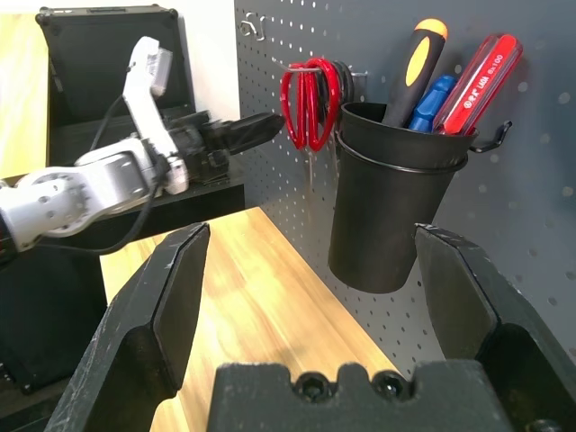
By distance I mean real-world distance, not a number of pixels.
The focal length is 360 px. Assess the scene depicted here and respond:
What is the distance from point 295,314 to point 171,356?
40.6 centimetres

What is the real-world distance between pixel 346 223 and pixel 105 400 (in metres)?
0.187

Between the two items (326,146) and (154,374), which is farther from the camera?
(326,146)

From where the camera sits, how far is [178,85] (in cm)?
136.1

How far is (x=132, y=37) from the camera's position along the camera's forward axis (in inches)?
49.56

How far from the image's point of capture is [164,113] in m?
1.326

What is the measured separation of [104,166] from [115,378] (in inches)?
10.04

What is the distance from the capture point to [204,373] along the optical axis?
40.3cm

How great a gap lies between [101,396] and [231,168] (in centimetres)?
99.1

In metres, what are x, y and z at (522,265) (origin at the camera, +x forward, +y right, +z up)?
(0.242, 0.165, -0.036)

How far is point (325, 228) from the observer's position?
47.0 cm

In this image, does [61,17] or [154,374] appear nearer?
[154,374]

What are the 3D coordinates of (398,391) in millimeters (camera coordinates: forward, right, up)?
(57, 18, -29)

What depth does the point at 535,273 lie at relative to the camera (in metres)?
0.236

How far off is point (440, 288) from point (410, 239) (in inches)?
5.05

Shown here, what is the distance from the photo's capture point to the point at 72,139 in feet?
3.788

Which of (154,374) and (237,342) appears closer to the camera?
(154,374)

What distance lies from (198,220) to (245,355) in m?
0.577

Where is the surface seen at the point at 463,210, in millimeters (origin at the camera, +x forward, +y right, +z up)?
(273, 139, 3)

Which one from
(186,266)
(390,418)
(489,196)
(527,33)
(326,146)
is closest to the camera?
(390,418)

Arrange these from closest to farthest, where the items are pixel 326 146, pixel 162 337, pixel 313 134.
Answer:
pixel 162 337, pixel 313 134, pixel 326 146

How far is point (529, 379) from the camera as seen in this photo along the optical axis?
0.233ft

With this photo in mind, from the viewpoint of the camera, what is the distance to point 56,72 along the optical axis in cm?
122.0
